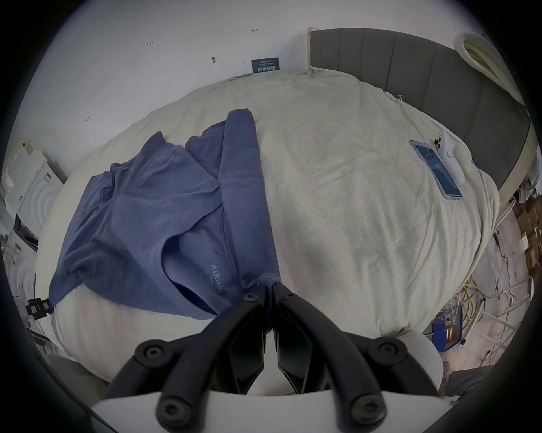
[request] Could you estimate how far the point at column 154, row 186 is from the camera? Measure in centimetres. Format: JSON
[reply] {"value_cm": 22.3}
[request] Estimate the true distance between the point at column 152, row 140 and the point at column 299, row 238. Measure in centimetres. Format: JSON
[reply] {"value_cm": 38.7}
[request] I'm checking: the point at column 329, row 241 further than 10 centimeters from the camera? Format: JSON
[reply] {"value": true}
